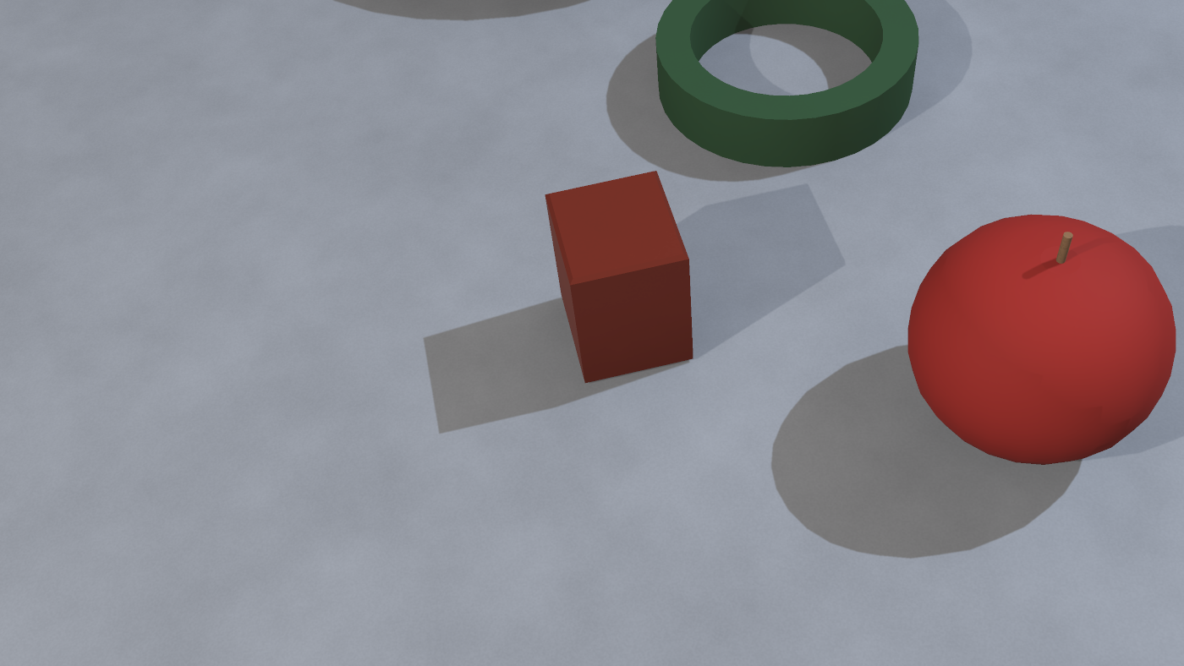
Is the separation between the block at (622, 275) and the camera under 80 cm? (Y/N)

Y.

What's the as-the-crow-flies distance from the block at (622, 275) to the spot at (677, 265)?

1.8 cm.

Given the spot at (1073, 264) and the spot at (432, 118), return the one closer to the camera.

The spot at (1073, 264).

camera to the spot at (601, 337) distance pls

40.5 cm.

Which is more close to camera, the spot at (1064, 373) or the spot at (742, 463)?

The spot at (1064, 373).

So how far is the spot at (502, 412) from the spot at (432, 118)?

15.7 cm.

What's the distance from my viewpoint to the spot at (677, 265)?

38.7 cm.

What's the distance to the spot at (502, 412) from the camera position?

41.9 cm.

